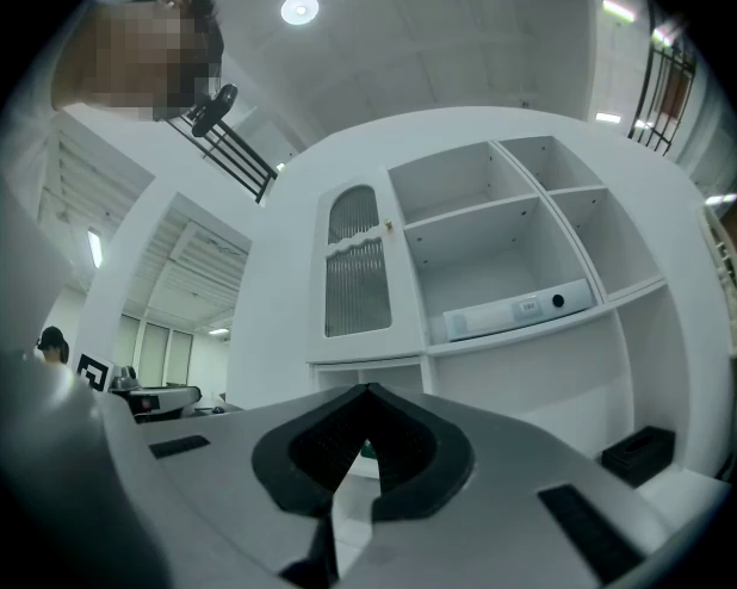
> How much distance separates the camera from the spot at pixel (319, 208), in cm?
65.3cm
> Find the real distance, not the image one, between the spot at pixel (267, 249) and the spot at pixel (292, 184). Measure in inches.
32.0in
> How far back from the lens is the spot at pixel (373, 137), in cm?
126.7cm
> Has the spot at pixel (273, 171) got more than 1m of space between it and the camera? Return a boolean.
True
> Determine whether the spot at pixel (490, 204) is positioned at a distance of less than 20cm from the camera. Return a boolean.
False
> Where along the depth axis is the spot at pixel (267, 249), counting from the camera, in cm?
124.1cm
